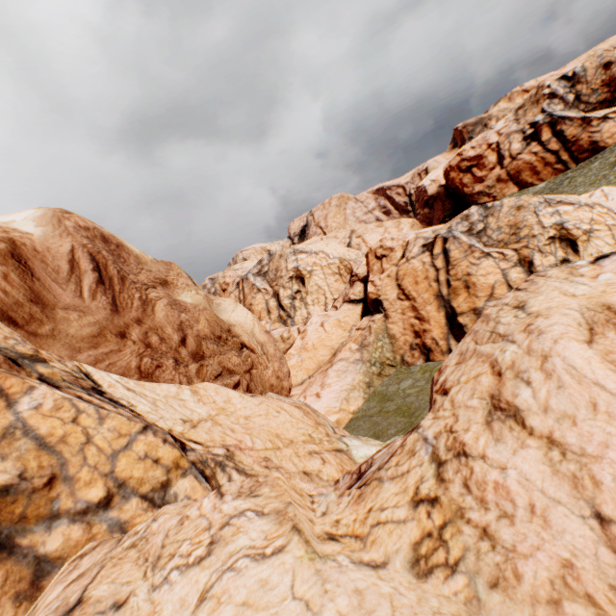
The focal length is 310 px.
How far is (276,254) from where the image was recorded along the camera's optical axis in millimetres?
41156

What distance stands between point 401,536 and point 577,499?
57.4 inches

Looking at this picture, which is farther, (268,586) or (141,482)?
(141,482)

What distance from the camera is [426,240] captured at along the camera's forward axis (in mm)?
20734

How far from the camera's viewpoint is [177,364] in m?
11.5

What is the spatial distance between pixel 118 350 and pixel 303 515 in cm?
880

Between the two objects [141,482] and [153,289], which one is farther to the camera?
[153,289]

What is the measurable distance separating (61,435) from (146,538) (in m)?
2.59

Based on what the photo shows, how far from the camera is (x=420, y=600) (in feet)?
7.64

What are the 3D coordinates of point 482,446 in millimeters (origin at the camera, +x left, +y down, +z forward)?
(-1718, 1358, 3029)

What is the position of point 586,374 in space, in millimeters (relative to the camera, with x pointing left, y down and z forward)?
(-2507, 602, 2771)

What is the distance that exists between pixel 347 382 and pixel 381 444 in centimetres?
600

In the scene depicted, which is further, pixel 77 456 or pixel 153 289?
pixel 153 289

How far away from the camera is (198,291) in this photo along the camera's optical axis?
15938 mm

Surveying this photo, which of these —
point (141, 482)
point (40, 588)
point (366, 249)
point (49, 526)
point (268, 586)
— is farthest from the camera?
point (366, 249)

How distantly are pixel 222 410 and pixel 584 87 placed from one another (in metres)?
64.1

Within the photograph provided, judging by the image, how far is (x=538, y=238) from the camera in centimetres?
1597

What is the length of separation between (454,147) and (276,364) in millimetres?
78518

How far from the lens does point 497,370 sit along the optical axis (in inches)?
132

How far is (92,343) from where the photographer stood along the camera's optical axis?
30.8 feet

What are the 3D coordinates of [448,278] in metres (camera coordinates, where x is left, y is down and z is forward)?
(-8.23, -1.72, 18.09)

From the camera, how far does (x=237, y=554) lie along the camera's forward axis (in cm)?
279

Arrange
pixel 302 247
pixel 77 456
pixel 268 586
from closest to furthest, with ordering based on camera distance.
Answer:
pixel 268 586 → pixel 77 456 → pixel 302 247
